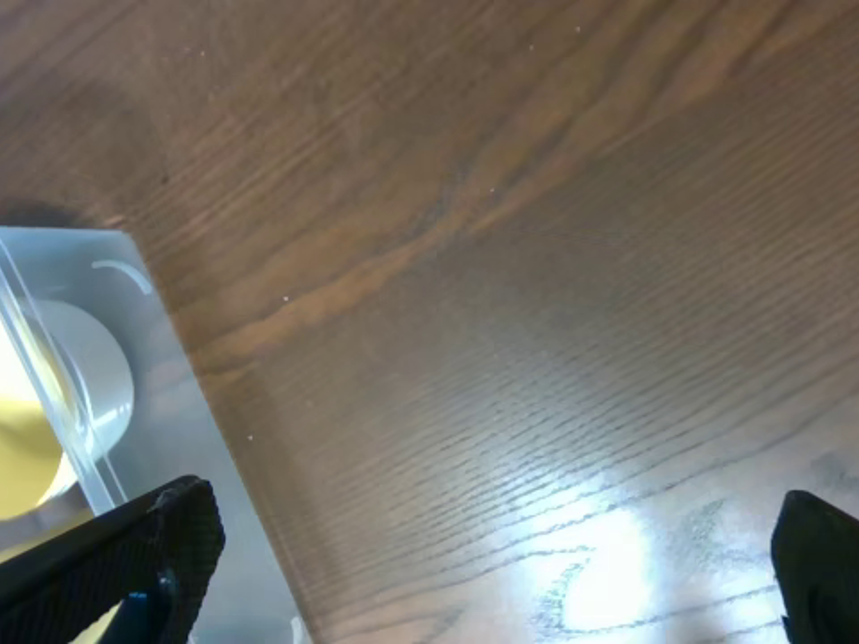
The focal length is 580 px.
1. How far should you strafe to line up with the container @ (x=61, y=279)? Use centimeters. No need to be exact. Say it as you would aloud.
twenty centimetres to the left
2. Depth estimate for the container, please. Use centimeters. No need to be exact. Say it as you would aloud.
twenty-seven centimetres
